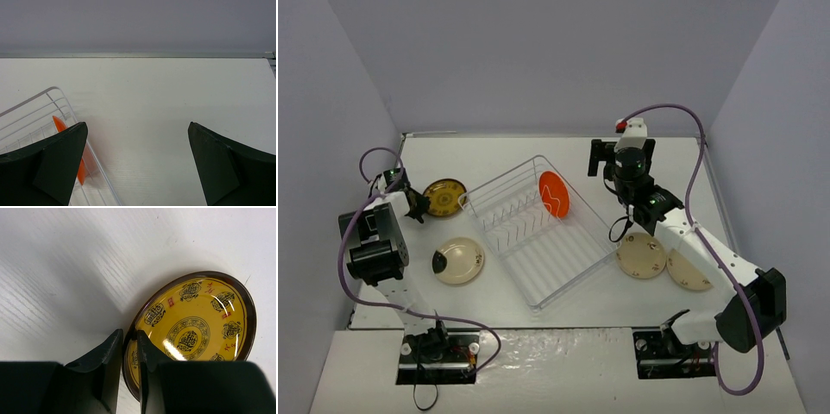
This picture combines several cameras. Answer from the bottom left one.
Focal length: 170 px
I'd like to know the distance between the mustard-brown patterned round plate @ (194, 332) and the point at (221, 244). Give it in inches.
about 3.5 inches
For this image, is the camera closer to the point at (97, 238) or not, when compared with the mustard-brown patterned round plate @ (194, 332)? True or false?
true
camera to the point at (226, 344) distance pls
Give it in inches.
about 7.4 inches
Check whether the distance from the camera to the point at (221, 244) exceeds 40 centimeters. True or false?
false
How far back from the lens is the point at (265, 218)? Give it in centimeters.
about 16.6 centimeters
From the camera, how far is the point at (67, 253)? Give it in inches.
about 4.7 inches
